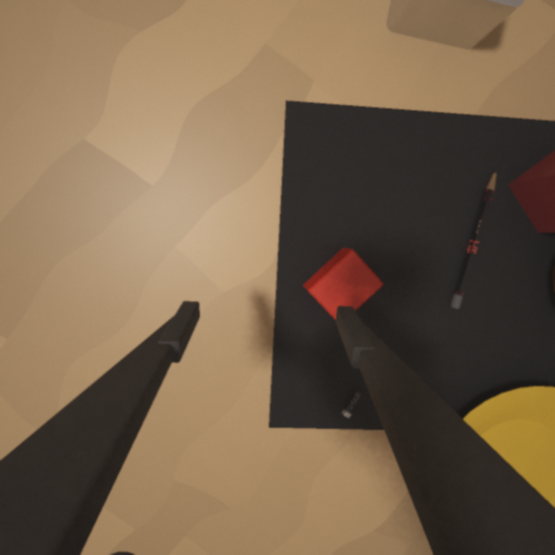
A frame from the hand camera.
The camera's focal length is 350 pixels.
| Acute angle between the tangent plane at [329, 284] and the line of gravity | 90° |
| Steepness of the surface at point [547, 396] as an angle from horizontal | 24° |
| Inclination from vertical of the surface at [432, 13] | 0° |
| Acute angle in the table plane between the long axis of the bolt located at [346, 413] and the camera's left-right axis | 60° |
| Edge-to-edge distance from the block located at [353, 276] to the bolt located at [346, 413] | 6.5 centimeters |
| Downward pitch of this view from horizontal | 83° |
